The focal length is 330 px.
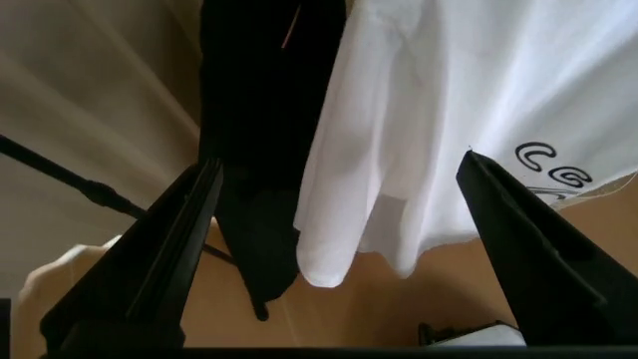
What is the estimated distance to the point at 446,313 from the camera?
112.2 centimetres

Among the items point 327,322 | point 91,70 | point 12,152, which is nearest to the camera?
point 12,152

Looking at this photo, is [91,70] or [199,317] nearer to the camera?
[91,70]

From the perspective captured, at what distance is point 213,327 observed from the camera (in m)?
1.189

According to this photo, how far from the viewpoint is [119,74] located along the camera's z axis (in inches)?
23.46

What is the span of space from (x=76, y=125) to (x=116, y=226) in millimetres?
570

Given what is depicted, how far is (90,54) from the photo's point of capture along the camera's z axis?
1.779 feet

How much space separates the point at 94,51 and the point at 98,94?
0.104m

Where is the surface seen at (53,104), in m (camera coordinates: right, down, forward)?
(-0.499, -0.143, 0.601)

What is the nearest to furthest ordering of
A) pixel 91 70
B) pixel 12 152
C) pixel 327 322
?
pixel 12 152, pixel 91 70, pixel 327 322

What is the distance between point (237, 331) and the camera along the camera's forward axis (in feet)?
3.854

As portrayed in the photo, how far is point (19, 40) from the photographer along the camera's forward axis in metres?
0.482

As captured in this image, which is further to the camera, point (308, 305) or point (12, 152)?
point (308, 305)

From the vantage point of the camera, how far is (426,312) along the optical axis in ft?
3.712

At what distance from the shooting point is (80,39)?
20.20 inches

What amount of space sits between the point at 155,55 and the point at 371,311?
1.029 metres

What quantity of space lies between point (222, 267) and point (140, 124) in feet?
2.348

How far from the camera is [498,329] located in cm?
88.2

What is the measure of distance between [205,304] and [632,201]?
1.650 m

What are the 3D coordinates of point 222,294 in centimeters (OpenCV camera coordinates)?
(-36.4, 44.1, 123.3)

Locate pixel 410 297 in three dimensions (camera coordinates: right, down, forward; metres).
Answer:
(0.334, 0.425, 1.159)

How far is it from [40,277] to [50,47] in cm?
118.3

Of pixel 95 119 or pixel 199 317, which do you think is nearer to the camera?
pixel 95 119
